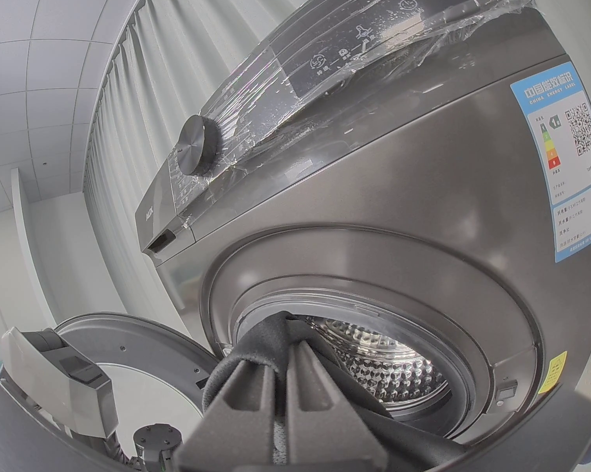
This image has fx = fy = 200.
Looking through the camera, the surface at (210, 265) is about 0.237 m away.
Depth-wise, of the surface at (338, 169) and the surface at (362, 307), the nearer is the surface at (338, 169).
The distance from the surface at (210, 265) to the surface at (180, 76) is 1.143 m.
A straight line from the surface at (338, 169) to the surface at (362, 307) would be 0.111 m long.
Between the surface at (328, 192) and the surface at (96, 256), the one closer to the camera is the surface at (328, 192).
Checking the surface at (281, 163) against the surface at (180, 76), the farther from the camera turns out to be the surface at (180, 76).
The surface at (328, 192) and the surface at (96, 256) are 4.358 m apart.
